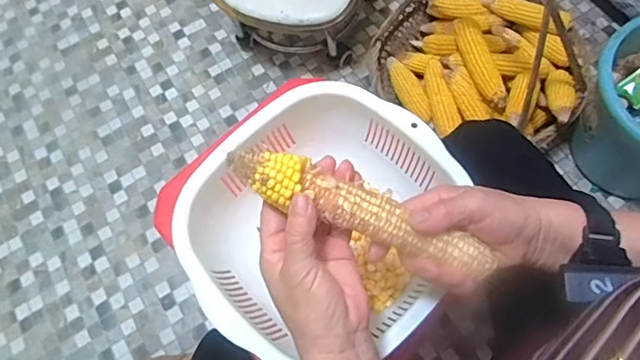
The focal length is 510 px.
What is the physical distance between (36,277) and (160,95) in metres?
0.464

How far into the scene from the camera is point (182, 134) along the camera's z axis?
1177mm

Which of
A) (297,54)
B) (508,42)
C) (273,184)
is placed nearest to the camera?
(273,184)

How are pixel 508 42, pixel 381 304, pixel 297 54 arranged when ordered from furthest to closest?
pixel 297 54, pixel 508 42, pixel 381 304

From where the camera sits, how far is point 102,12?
4.302 ft

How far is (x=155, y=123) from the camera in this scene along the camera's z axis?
119.4 cm

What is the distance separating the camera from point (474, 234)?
409mm

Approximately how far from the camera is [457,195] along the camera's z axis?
407mm

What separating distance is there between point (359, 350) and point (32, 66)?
1.223 meters

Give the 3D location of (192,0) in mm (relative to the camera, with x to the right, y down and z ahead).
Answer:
(-326, -461, 1303)

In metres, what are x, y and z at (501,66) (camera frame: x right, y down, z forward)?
(0.362, -0.228, 0.999)

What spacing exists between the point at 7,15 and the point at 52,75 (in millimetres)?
239

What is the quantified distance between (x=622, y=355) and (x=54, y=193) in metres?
1.154

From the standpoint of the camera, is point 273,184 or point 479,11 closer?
point 273,184

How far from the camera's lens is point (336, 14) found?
3.402 feet

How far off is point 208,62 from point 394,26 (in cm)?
46.1

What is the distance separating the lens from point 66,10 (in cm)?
131.6

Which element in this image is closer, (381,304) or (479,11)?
(381,304)

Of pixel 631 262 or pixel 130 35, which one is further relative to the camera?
pixel 130 35

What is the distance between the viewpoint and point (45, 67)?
1269mm

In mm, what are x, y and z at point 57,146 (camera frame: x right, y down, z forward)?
(-599, -79, 1195)

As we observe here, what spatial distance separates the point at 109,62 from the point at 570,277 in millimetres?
1170

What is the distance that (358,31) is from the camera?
123.1 centimetres
